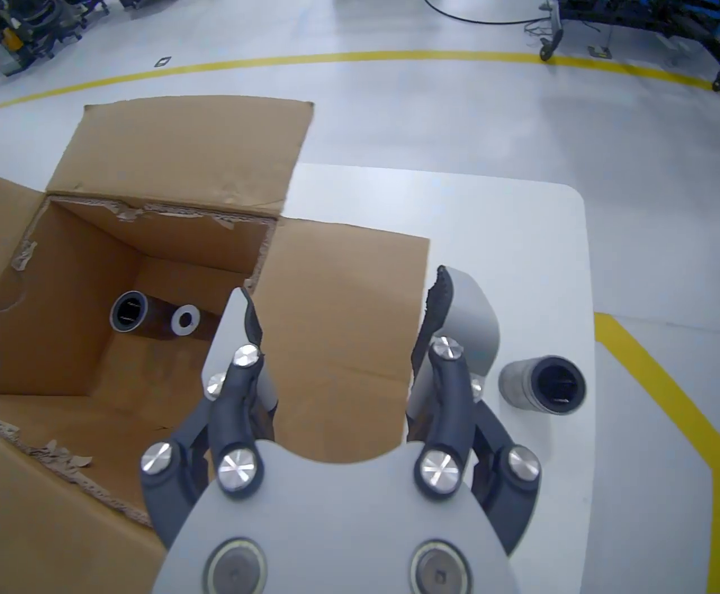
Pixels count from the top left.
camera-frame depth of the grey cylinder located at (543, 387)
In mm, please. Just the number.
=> 242
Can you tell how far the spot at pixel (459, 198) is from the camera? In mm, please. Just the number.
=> 382
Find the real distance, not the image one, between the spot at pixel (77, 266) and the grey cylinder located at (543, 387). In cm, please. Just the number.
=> 54.7
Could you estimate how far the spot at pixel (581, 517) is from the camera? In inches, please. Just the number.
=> 9.2
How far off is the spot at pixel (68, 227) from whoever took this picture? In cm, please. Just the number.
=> 30.5
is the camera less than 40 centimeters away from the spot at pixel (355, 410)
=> yep
